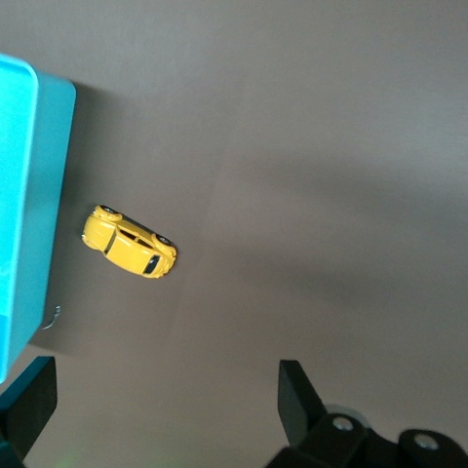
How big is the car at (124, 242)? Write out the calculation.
Real span ≈ 10.6 cm
Edges: (85, 221), (170, 268)
Span in the image = √((170 − 85)² + (268 − 221)²) = 97 px
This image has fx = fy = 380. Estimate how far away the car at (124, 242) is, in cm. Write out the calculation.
Distance = focal length × real span / span in the image = 380 × 10.6 / 97 = 41.5 cm
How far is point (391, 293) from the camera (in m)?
0.422
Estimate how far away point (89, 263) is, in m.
0.449
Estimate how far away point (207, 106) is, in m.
0.378
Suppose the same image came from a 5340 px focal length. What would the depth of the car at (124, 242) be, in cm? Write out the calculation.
Distance = focal length × real span / span in the image = 5340 × 10.6 / 97 = 583.5 cm
